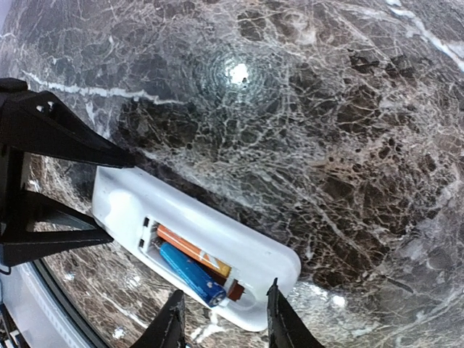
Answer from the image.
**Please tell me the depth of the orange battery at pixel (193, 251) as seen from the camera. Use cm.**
approximately 11.3 centimetres

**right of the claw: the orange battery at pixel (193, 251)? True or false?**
false

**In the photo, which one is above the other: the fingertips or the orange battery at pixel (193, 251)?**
the orange battery at pixel (193, 251)

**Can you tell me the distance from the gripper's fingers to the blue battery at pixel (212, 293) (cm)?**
approximately 1.2 centimetres

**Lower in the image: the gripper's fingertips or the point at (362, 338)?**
the point at (362, 338)

